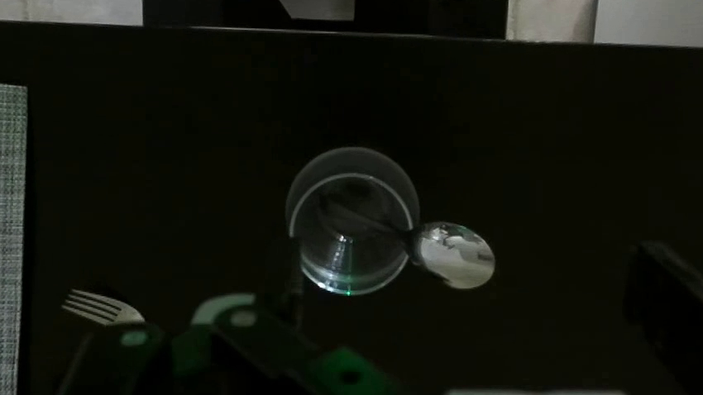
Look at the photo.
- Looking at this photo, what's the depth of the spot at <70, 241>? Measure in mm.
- around 455 millimetres
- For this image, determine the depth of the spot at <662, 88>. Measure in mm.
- around 438 millimetres
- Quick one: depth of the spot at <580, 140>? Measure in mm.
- around 443 millimetres
